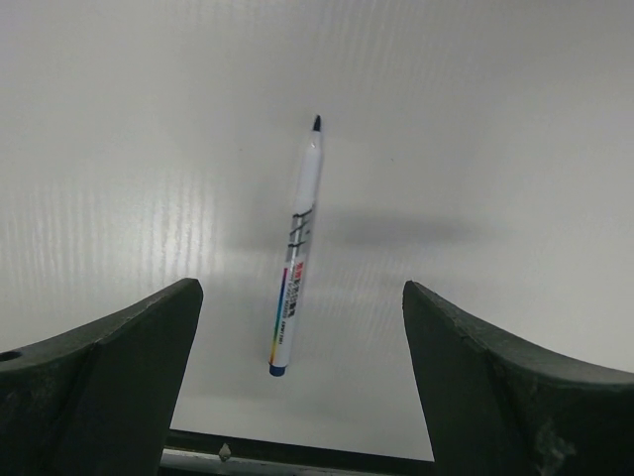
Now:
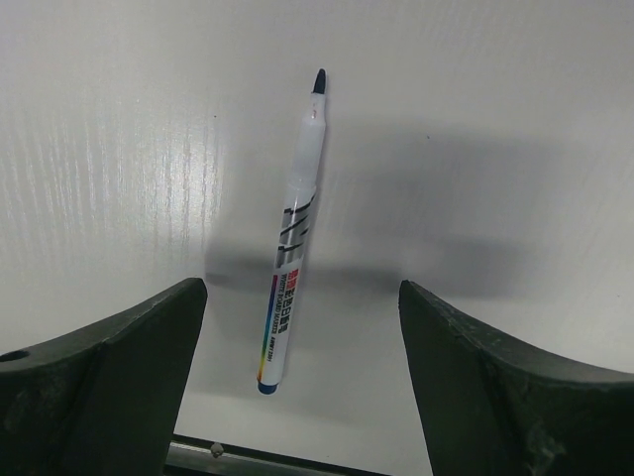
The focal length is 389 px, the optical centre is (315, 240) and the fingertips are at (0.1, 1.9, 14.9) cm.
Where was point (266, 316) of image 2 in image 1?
[278, 304]
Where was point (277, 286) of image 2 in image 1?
[287, 276]
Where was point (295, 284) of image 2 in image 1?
[301, 275]
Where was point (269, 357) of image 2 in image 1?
[280, 340]
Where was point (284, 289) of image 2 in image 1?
[293, 278]
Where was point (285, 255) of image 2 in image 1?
[293, 250]
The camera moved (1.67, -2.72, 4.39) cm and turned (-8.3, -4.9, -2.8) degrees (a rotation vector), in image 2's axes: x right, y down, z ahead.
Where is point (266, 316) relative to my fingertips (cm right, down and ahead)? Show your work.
Same point in image 1: (278, 304)
Lens distortion: small
With the camera's turn undone = (278, 304) rotated by (8.3, 4.9, 2.8) degrees = (310, 246)
Parallax in y = 246 - 316 = -70 px
Pixels from centre = 246 - 240 = 6 px
Depth = (focal length * move down - pixels from centre * move ahead) / parallax = (389 * (-2.72) - 6 * 4.39) / (-70) = (-1058.08 - 26.34) / (-70) = -1084.42 / (-70) = 15.5 cm
Right of the camera = (x - centre x) * depth / focal length = (266 - 315) * 15.5 / 389 = -2.0 cm
Down from the camera = (y - centre y) * depth / focal length = (316 - 240) * 15.5 / 389 = 3.0 cm
Offset = (right, down, depth) - fingertips = (-2.0, 3.0, 15.5) - (0.1, 1.9, 14.9) = (-2.1, 1.1, 0.6) cm
Between the fingers? maybe
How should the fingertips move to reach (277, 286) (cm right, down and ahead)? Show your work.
Same point in image 1: (287, 276)
Lens distortion: small
With the camera's turn undone = (287, 276) rotated by (8.3, 4.9, 2.8) degrees = (320, 219)
Parallax in y = 219 - 286 = -67 px
Pixels from centre = 219 - 240 = -21 px
Depth = (focal length * move down - pixels from centre * move ahead) / parallax = (389 * (-2.72) - (-21) * 4.39) / (-67) = (-1058.08 - (-92.19)) / (-67) = -965.89 / (-67) = 14.4 cm
Right of the camera = (x - centre x) * depth / focal length = (277 - 315) * 14.4 / 389 = -1.4 cm
Down from the camera = (y - centre y) * depth / focal length = (286 - 240) * 14.4 / 389 = 1.7 cm
Offset = (right, down, depth) - fingertips = (-1.4, 1.7, 14.4) - (0.1, 1.9, 14.9) = (-1.5, -0.2, -0.5) cm
Between the fingers? yes
